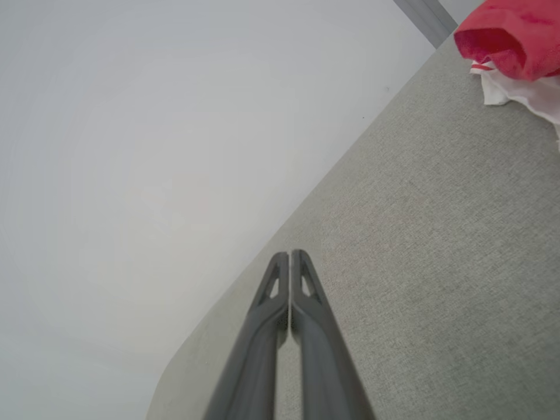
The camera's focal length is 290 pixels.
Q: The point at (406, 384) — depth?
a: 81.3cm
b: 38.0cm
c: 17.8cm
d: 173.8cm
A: c
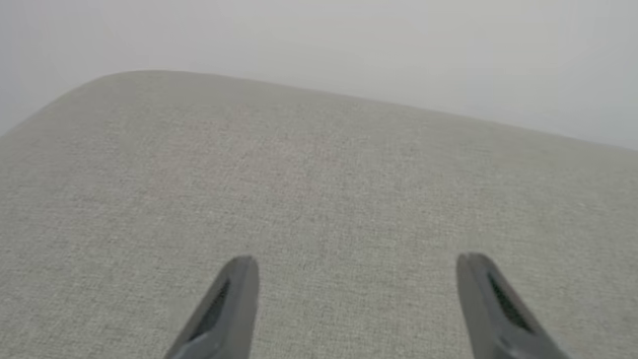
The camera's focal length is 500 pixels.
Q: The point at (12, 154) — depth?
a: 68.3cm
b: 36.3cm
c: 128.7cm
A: b
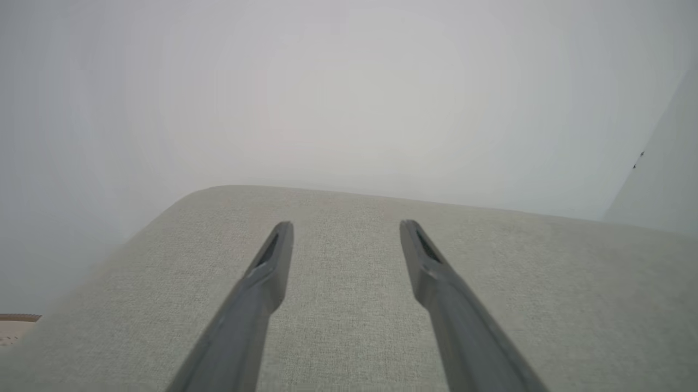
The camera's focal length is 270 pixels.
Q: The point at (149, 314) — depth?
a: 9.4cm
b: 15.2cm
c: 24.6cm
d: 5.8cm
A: c
